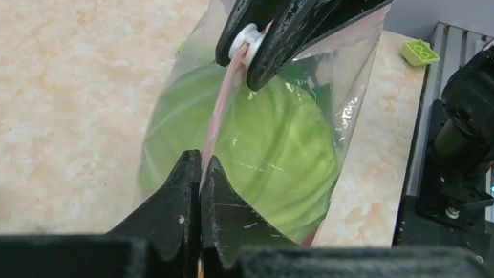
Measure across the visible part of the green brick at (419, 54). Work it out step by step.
Physical size ≈ 4.7 cm
Edge pixels: (407, 42), (428, 63)
Apparent size = √((428 - 407)² + (63 - 42)²) = 30 px
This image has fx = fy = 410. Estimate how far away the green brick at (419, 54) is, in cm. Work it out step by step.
Distance = focal length × physical size / apparent size = 410 × 4.7 / 30 = 64.2 cm
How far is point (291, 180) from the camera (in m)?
0.17
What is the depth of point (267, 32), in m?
0.15
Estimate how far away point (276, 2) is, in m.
0.15
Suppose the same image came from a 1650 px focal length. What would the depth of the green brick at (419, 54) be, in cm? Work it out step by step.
Distance = focal length × physical size / apparent size = 1650 × 4.7 / 30 = 258.5 cm
